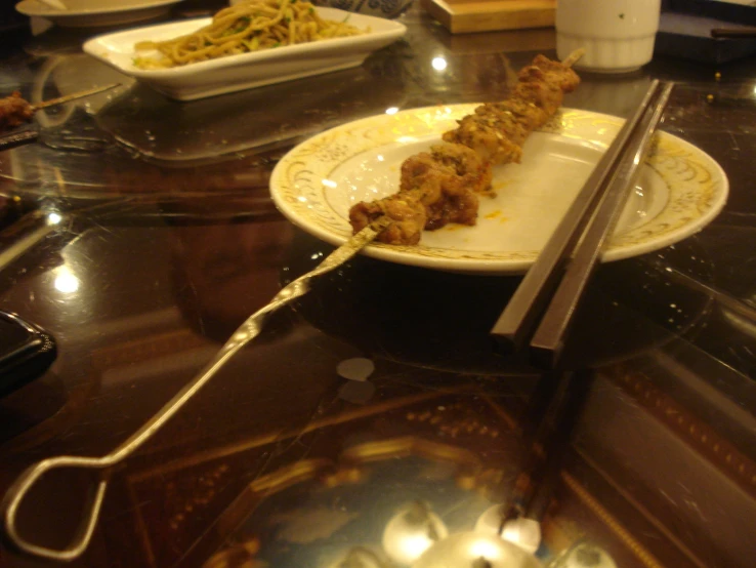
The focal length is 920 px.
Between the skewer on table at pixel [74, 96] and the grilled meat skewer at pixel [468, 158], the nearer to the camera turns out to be the grilled meat skewer.
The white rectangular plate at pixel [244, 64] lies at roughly 574 mm from the camera.
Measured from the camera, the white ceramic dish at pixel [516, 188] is 414 mm away.
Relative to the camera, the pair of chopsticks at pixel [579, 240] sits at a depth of 318 mm.
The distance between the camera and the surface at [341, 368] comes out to 313 mm.
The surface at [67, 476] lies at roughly 284 mm from the camera.
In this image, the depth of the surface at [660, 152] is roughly 397 mm.
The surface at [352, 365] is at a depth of 314 mm.
